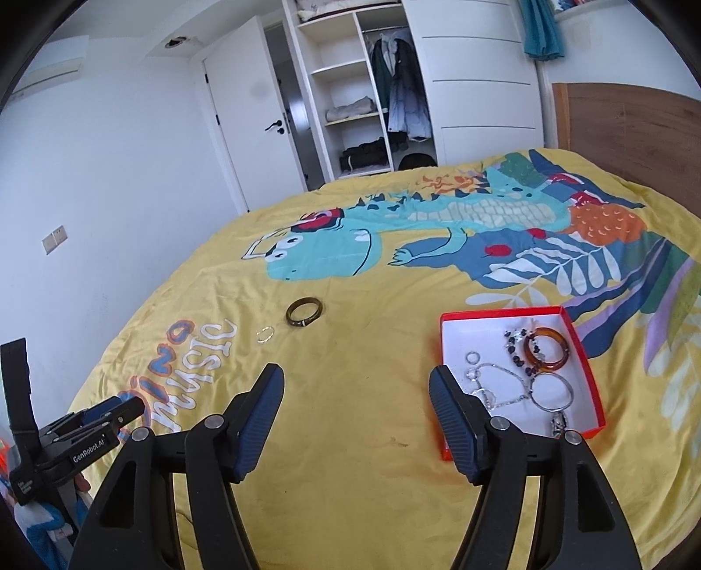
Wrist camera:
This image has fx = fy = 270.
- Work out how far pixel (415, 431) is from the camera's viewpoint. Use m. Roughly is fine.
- Looks like 0.29 metres.
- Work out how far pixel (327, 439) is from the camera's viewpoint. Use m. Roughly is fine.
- Looks like 0.30 metres.
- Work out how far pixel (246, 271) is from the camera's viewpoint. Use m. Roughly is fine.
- Looks like 0.72 metres.
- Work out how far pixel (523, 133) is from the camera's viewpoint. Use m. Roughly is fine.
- Looks like 1.18 metres.
